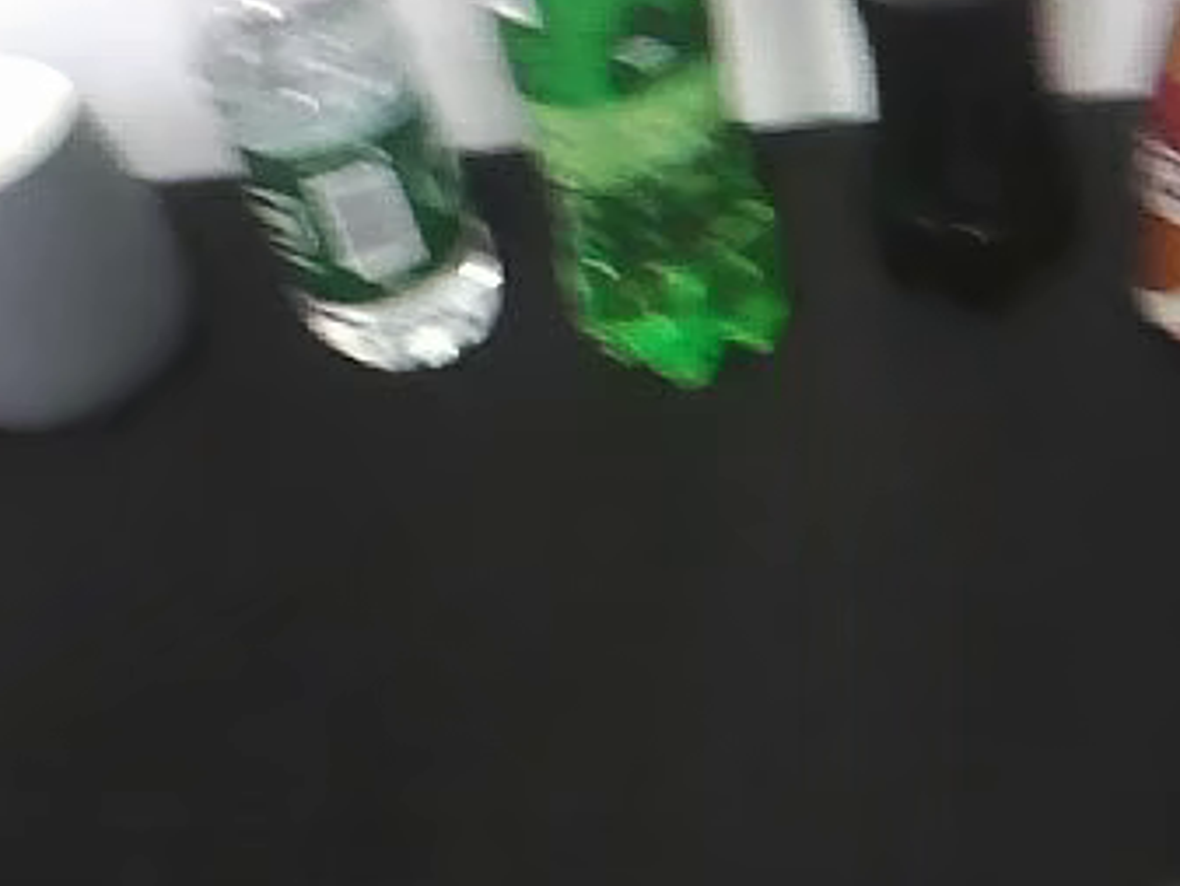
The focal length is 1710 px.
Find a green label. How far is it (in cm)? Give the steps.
Location: (365, 211)
Edge pixels: (270, 238), (458, 182)
Size in the image = √((458 − 270)² + (238 − 182)²) = 196 px
Real size ≈ 5.7 cm
Depth = focal length × real size / size in the image = 1710 × 5.7 / 196 = 49.7 cm
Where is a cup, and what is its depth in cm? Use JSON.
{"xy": [15, 260], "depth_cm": 49.2}
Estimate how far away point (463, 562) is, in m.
0.46
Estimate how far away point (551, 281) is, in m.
0.53
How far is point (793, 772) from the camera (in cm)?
38.9
